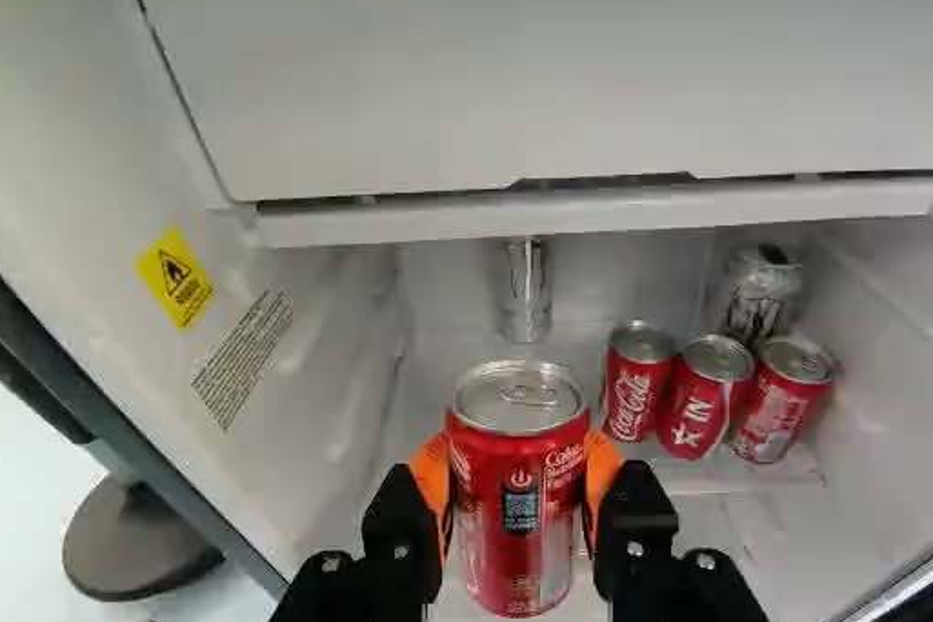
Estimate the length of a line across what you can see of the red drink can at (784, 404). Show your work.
Actual span ≈ 10.5 cm
Endpoints: (766, 463), (803, 345)
Apparent span = sqrt((803 - 766)^2 + (463 - 345)^2) = 124 px
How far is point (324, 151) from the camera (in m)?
0.17
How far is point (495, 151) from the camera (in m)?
0.18
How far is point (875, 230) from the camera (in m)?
0.30
